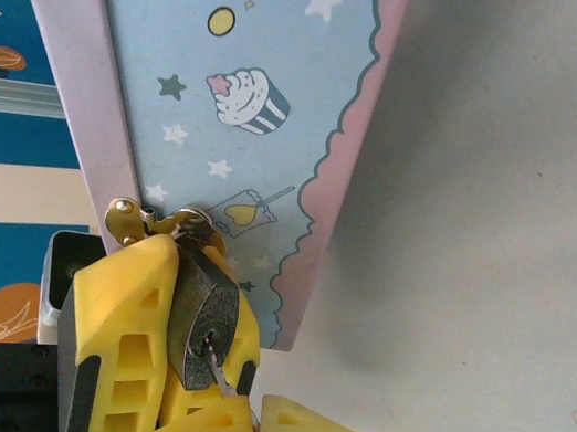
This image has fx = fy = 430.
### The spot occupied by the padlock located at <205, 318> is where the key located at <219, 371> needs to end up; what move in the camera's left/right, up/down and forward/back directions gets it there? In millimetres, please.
Left: 3 mm, then up: 16 mm, then back: 8 mm.

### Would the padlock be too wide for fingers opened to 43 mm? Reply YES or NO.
NO.

